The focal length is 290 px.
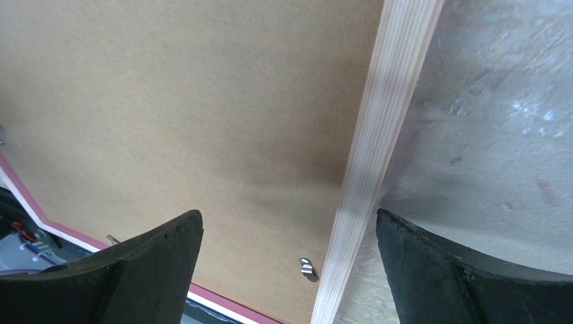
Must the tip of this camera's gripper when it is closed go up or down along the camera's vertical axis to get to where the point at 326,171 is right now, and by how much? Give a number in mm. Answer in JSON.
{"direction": "up", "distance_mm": 24}

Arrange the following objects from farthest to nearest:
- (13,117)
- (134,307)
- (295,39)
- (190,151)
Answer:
(13,117) > (190,151) > (295,39) > (134,307)

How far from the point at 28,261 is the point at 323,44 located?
2.151 ft

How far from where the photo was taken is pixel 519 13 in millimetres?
88

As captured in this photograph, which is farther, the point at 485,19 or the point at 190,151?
the point at 190,151

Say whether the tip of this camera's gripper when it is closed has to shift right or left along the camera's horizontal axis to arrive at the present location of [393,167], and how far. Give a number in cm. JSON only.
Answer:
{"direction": "right", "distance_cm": 4.9}

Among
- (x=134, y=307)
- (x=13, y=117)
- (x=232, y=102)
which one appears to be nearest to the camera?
(x=134, y=307)

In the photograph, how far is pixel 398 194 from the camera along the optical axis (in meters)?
0.144

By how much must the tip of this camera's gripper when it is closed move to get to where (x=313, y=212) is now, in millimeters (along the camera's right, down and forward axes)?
(15, 1, 21)

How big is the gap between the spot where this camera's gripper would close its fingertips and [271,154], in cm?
3.4

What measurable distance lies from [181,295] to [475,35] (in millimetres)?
144

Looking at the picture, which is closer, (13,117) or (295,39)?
(295,39)

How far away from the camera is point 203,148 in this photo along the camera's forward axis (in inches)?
6.88

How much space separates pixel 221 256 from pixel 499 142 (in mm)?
207

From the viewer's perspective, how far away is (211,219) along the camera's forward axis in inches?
8.47

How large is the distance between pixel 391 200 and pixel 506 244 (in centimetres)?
5.6

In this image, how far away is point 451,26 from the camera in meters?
0.096

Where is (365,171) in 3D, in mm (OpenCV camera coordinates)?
(32, 2, 128)

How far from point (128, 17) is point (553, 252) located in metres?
0.228

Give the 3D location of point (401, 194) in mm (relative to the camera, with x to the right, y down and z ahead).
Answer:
(54, 14, 143)

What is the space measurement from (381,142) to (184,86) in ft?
0.337

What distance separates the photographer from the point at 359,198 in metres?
0.139

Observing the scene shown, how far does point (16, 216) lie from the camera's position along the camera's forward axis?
0.392 metres

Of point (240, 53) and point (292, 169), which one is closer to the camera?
point (240, 53)

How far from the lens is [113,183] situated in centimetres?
24.5

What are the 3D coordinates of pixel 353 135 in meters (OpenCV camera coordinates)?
(0.027, -0.014, 0.129)

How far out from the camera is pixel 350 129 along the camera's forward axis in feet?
0.420
